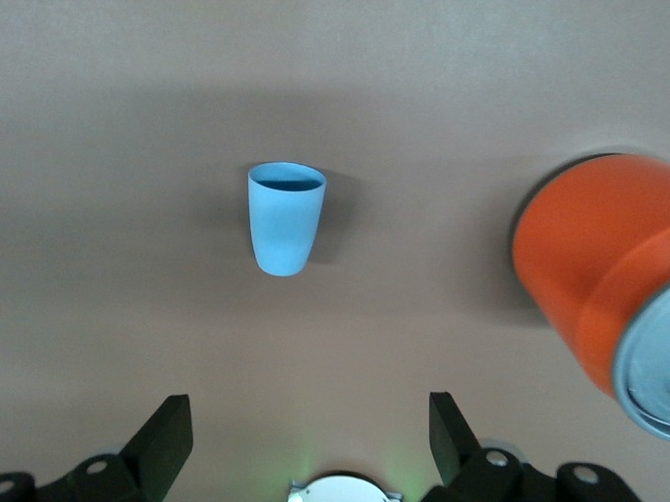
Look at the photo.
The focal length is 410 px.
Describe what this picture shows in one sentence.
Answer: A small blue cup stands on a plain greyish surface, with a large orange container with a light blue end at the right and black gripper fingers at the bottom edge.
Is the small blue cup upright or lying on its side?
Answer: The small blue cup is upright.
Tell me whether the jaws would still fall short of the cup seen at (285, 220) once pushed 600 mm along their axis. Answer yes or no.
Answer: No.
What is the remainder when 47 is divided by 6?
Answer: The remainder is 5.
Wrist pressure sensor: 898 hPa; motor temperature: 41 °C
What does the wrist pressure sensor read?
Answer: The wrist pressure sensor reads 898 hPa.
